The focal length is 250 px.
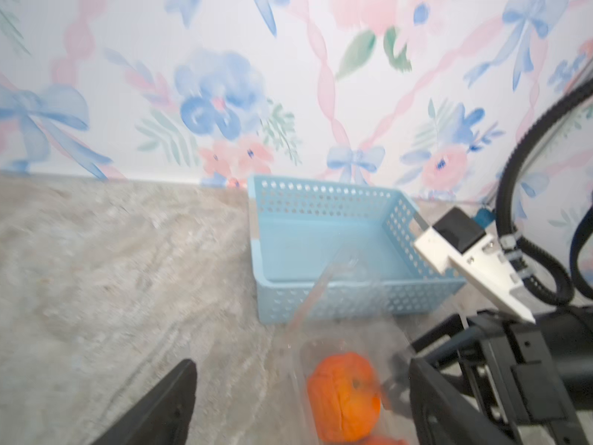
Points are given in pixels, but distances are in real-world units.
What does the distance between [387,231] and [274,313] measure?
30.2 cm

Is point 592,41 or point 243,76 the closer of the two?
point 243,76

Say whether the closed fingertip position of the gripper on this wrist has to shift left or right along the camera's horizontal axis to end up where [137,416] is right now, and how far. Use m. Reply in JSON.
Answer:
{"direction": "left", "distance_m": 0.045}

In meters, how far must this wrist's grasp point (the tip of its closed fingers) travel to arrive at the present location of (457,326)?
0.155

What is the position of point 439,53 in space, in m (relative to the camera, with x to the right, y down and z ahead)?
(0.278, -0.306, 0.479)

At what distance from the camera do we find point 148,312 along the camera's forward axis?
29.3 cm

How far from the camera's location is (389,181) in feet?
2.105

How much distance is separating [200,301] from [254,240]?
104 mm

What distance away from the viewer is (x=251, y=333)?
0.299 m

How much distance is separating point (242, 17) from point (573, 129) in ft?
2.740

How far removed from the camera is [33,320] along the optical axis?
264mm

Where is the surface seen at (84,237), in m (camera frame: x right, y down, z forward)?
(-0.289, 0.020, 0.350)

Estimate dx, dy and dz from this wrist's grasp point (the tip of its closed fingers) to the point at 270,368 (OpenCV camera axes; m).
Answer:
(-0.031, 0.099, 0.180)

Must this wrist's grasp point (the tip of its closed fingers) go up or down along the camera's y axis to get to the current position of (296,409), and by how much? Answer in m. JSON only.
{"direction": "down", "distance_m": 0.126}

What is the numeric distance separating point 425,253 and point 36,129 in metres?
0.576

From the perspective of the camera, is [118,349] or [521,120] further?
[521,120]

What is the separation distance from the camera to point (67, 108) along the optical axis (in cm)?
39.8

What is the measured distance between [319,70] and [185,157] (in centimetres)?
28.9

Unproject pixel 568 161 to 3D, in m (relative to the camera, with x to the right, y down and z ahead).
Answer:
(0.712, -0.150, 0.628)

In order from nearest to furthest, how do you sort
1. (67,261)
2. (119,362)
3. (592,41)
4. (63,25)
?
(119,362) < (67,261) < (63,25) < (592,41)

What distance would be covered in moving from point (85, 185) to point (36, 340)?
256 mm

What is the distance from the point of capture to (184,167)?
1.620 ft

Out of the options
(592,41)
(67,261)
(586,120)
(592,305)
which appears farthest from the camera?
(586,120)

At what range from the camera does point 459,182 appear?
0.709 meters

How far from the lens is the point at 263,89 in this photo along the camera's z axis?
442 mm

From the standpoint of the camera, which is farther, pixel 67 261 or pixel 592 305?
pixel 67 261

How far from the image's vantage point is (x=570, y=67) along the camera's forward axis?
1.872 feet
